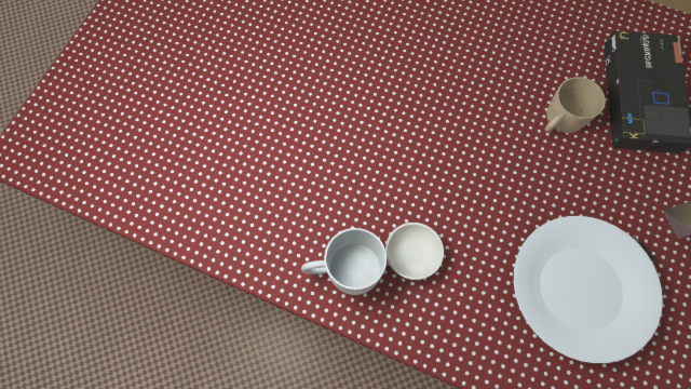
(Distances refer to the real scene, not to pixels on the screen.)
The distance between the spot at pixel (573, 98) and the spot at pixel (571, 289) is 32.2 centimeters.
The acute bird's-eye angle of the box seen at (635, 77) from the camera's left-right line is 84 deg.
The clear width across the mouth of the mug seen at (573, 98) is 7.0 centimeters.
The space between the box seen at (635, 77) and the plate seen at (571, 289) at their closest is 14.0 centimeters.
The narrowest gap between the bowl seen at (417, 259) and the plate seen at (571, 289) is 10.5 centimeters.
